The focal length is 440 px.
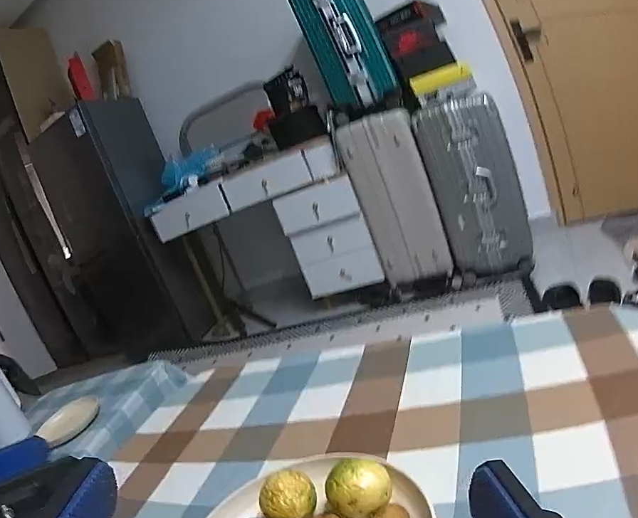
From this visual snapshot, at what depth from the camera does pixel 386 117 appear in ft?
5.376

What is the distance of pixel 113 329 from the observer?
233.8 centimetres

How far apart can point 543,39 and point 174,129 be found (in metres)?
2.029

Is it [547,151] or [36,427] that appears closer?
[36,427]

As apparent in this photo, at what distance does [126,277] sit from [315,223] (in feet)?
3.489

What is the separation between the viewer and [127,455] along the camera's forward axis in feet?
1.658

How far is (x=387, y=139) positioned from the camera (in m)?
1.650

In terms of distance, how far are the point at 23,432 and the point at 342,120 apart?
1589 millimetres

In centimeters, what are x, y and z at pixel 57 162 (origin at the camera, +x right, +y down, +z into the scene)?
(-137.8, -58.6, 202.2)

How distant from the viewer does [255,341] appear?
1996 millimetres

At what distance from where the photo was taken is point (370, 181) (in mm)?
1724

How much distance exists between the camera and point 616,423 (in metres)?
0.280

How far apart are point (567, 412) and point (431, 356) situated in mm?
193

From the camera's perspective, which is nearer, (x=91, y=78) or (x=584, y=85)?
(x=584, y=85)

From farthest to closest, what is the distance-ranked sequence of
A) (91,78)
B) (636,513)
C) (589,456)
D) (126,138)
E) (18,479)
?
(91,78), (126,138), (589,456), (636,513), (18,479)

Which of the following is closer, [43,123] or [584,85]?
[584,85]

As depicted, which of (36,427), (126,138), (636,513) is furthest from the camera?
(126,138)

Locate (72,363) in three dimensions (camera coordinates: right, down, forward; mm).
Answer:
(-1723, 665, 2640)

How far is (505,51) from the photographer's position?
1.824 m

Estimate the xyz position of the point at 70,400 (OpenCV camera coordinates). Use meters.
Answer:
(-0.726, 0.386, 1.074)

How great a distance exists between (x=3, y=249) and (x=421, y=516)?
3.132 m

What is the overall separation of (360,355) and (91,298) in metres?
2.273

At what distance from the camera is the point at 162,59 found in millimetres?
2242
